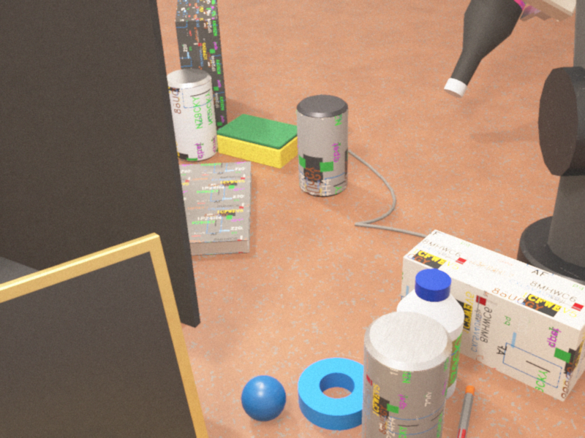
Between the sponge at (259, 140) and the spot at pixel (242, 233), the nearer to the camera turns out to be the spot at pixel (242, 233).
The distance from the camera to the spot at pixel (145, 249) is 493mm.
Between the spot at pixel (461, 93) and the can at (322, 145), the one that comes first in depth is the can at (322, 145).
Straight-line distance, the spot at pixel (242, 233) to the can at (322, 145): 158mm.
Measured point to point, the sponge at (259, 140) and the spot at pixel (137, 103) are 503mm apart.
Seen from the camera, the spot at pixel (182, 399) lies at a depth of 535mm.
